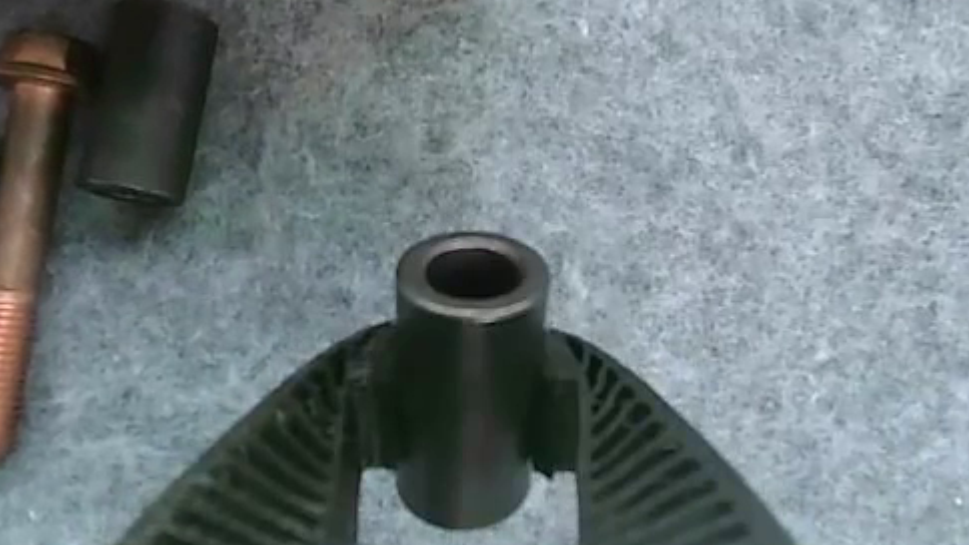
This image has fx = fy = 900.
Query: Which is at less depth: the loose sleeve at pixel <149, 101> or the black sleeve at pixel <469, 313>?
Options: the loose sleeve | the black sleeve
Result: the black sleeve
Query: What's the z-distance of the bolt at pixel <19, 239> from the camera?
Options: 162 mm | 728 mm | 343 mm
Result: 162 mm
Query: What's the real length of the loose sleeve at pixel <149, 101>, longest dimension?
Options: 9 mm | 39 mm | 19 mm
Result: 39 mm
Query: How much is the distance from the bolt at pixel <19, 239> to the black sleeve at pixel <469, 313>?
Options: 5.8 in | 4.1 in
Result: 4.1 in
